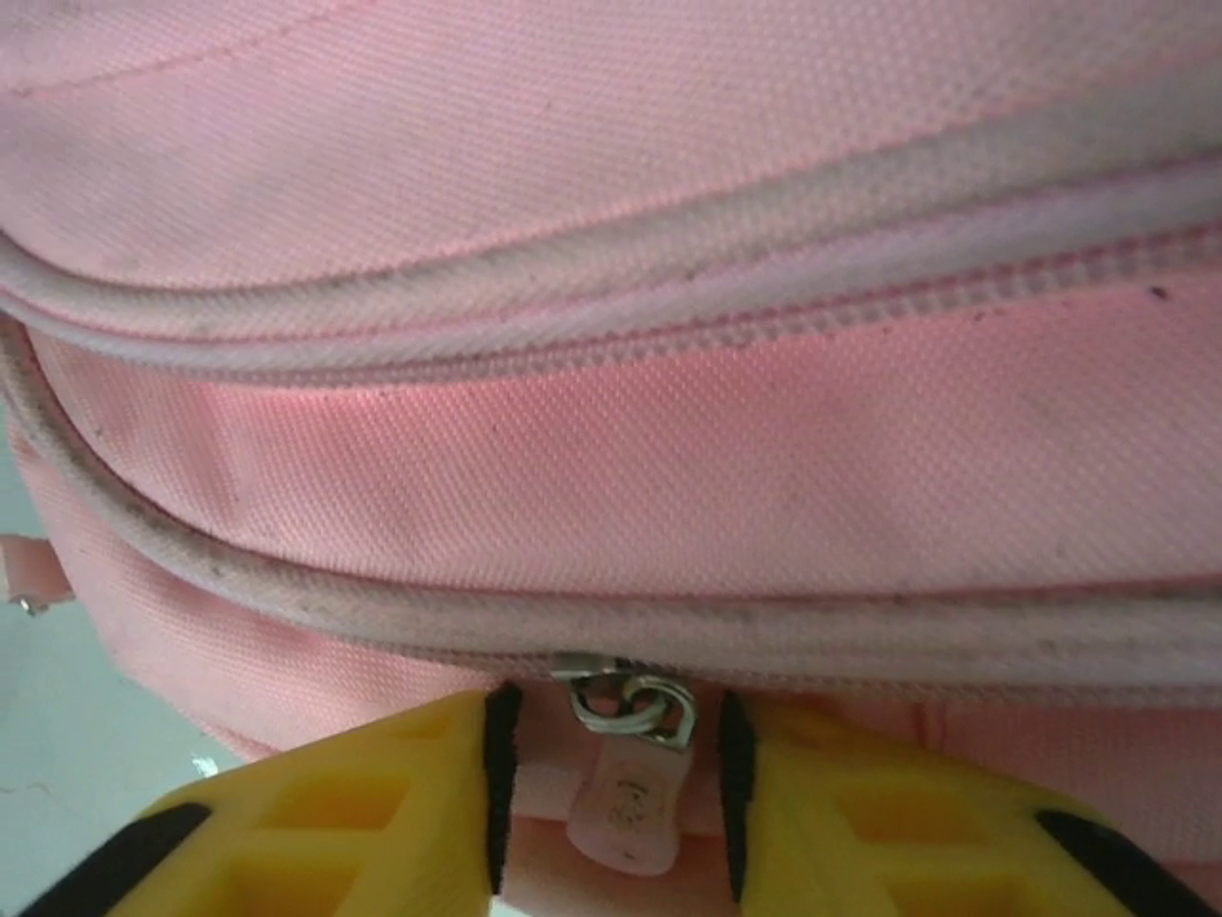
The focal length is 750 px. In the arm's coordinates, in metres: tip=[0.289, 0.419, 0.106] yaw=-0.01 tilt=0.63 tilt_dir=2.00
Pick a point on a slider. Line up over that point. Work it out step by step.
Slider: pixel (615, 694)
Where the gripper would land: (618, 726)
Error right in the image ≈ 0.004 m
Error up in the image ≈ 0.006 m
Image right, in the arm's axes = (cos(yaw), sin(yaw)) = (cos(-0.01), sin(-0.01)) = (1.000, -0.010)
Image up, in the arm's axes = (-sin(yaw), cos(yaw)) = (0.010, 1.000)
Move = error right × image right + error up × image up = 0.004 × (1.000, -0.010) + 0.006 × (0.010, 1.000) = (0.004, 0.006) m
Goal = tip + move = (0.289, 0.419) + (0.004, 0.006) = (0.293, 0.425) m
Length of the move = √(0.004² + 0.006²) = 0.007 m
Lined up before the move (within 0.02 m)? 0.007 < 0.02, so yes
